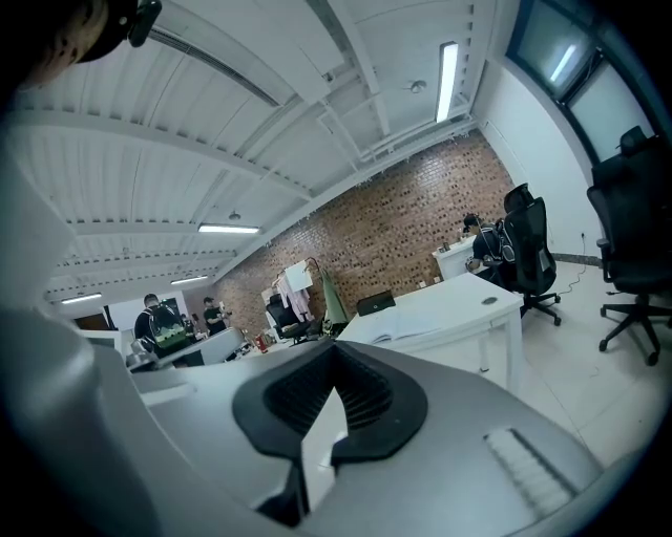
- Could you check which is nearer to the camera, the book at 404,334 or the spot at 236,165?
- the book at 404,334
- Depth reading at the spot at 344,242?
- about 9.5 feet
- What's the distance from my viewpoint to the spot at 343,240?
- about 9.5 feet
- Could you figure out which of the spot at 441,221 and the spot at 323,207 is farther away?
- the spot at 323,207
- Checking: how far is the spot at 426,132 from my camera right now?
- about 6.6 feet
